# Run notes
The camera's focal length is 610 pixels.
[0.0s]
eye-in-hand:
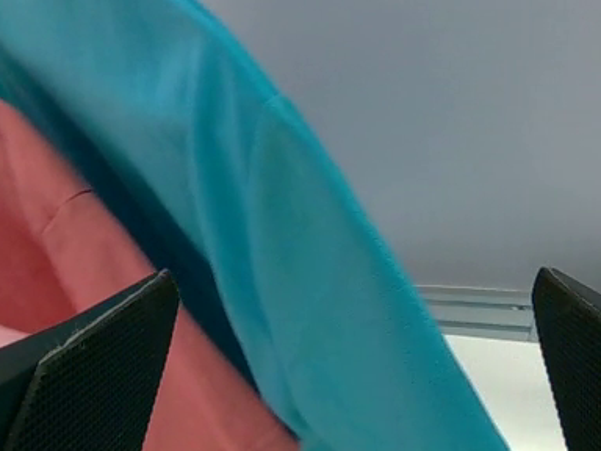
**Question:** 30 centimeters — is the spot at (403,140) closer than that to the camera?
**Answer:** nope

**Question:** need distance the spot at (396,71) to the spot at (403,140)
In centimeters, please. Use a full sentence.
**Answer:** A straight line from the spot at (396,71) to the spot at (403,140) would be 7.8 centimeters long.

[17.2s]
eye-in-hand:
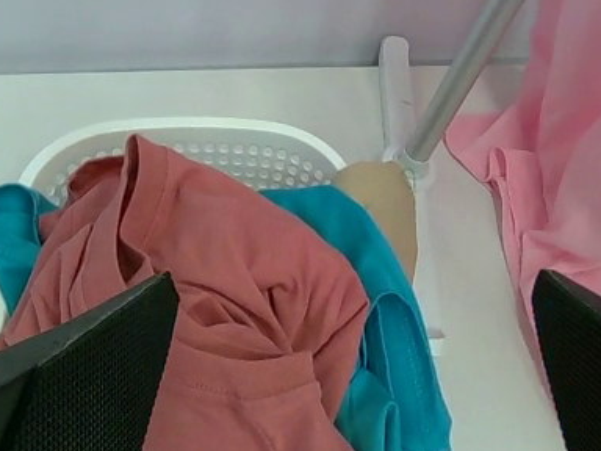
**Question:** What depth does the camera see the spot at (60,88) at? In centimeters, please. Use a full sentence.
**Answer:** Seen from the camera, the spot at (60,88) lies at a depth of 59.9 centimeters.

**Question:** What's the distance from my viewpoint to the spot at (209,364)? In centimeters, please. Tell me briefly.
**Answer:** The spot at (209,364) is at a depth of 31.2 centimeters.

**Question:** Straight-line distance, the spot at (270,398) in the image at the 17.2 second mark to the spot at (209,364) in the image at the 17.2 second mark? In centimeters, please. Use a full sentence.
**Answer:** The Euclidean distance from the spot at (270,398) in the image at the 17.2 second mark to the spot at (209,364) in the image at the 17.2 second mark measures 3.5 centimeters.

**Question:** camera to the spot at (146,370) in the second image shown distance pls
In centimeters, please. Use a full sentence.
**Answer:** The range from the camera to the spot at (146,370) in the second image shown is 13.3 centimeters.

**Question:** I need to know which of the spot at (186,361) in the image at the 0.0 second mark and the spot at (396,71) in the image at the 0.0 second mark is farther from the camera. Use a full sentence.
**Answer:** As for the spot at (186,361) in the image at the 0.0 second mark and the spot at (396,71) in the image at the 0.0 second mark, the farther away is the spot at (396,71) in the image at the 0.0 second mark.

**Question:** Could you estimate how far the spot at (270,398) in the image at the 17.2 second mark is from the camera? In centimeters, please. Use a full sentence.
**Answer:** The range from the camera to the spot at (270,398) in the image at the 17.2 second mark is 30.4 centimeters.

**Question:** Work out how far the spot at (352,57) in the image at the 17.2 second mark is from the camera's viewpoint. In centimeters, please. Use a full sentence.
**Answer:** The camera sees the spot at (352,57) in the image at the 17.2 second mark at a depth of 68.3 centimeters.

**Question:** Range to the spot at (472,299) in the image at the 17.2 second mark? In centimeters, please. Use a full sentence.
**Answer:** Relative to the camera, the spot at (472,299) in the image at the 17.2 second mark sits at a depth of 51.5 centimeters.

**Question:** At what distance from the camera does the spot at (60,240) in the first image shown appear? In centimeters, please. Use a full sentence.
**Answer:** The depth of the spot at (60,240) in the first image shown is 31.9 centimeters.

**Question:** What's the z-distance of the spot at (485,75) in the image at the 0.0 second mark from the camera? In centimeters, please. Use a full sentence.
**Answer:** From the lens, the spot at (485,75) in the image at the 0.0 second mark is about 53.0 centimeters away.

